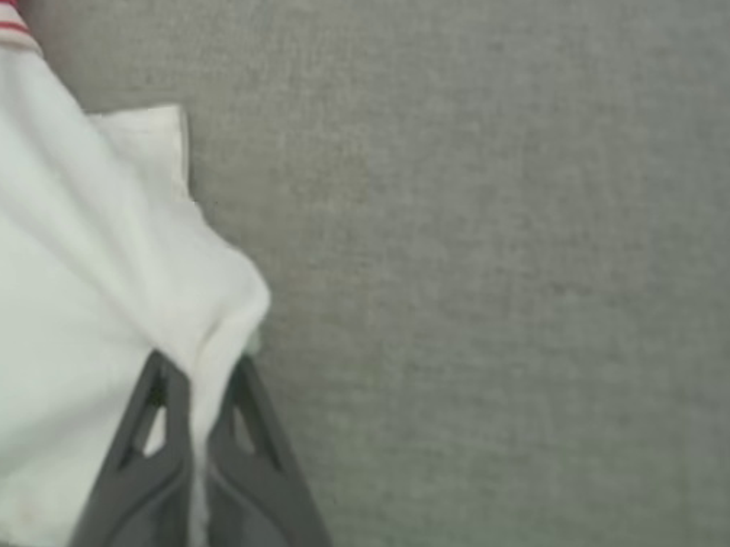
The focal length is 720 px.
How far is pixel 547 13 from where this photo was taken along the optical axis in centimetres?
20.6

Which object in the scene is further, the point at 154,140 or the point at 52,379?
the point at 154,140

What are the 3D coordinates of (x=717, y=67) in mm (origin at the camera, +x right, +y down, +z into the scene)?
(84, -50, 199)

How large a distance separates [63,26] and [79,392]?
0.122 m

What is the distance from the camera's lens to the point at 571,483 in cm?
14.2

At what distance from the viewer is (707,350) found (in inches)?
6.22

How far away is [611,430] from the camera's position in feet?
0.486

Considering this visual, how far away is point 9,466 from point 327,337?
0.069 meters

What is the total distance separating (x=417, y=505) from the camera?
13.7cm

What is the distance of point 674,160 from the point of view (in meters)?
0.182

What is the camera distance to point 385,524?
135 millimetres

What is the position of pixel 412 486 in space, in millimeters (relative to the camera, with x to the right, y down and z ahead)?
(9, 41, 139)

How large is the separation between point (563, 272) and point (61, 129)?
110 millimetres

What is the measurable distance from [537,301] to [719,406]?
0.038 metres

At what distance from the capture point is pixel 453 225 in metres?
0.167

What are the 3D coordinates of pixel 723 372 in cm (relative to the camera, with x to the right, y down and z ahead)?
(6.8, 2.0, 15.6)

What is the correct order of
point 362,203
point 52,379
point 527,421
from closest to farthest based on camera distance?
point 52,379, point 527,421, point 362,203

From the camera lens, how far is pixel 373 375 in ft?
0.485

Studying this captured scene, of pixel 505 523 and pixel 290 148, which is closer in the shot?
pixel 505 523

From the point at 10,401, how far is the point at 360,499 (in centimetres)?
6.9

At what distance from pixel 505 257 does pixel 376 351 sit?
0.036 m

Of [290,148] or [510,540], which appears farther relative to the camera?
[290,148]

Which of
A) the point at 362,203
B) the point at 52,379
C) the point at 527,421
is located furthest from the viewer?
the point at 362,203
